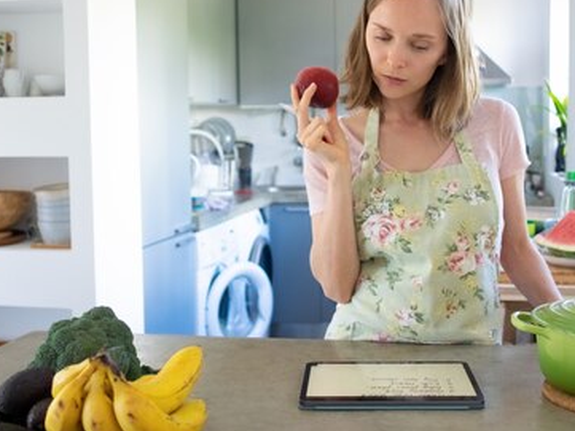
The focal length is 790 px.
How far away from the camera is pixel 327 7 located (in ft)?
16.5

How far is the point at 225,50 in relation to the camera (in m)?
4.96

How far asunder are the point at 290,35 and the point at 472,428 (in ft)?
14.2

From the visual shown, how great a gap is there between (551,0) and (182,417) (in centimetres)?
421

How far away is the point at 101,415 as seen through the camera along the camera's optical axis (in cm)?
92

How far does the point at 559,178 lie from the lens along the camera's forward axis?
3.80 metres

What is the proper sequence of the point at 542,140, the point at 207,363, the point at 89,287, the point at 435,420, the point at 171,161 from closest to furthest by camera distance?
the point at 435,420
the point at 207,363
the point at 89,287
the point at 171,161
the point at 542,140

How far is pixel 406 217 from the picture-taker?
1.53 metres

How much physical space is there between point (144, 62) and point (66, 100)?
0.54 m

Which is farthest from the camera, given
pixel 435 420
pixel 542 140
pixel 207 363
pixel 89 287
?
pixel 542 140

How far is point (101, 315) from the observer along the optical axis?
116 centimetres

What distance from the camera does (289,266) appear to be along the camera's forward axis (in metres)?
4.90

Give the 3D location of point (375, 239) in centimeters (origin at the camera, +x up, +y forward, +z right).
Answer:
(-5, 154, 17)

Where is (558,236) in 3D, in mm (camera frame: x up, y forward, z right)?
(-62, 2345, 812)

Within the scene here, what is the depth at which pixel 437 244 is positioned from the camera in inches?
59.7

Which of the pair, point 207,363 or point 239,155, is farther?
point 239,155

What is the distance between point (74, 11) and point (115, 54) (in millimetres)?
265

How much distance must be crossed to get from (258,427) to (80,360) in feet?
0.82

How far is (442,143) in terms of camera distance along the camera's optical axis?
5.20ft

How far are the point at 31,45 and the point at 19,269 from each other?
2.65 ft

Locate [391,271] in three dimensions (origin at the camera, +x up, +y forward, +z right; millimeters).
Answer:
(-109, 1549, 203)

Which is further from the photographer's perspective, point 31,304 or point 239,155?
point 239,155

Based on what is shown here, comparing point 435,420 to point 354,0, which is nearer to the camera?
point 435,420
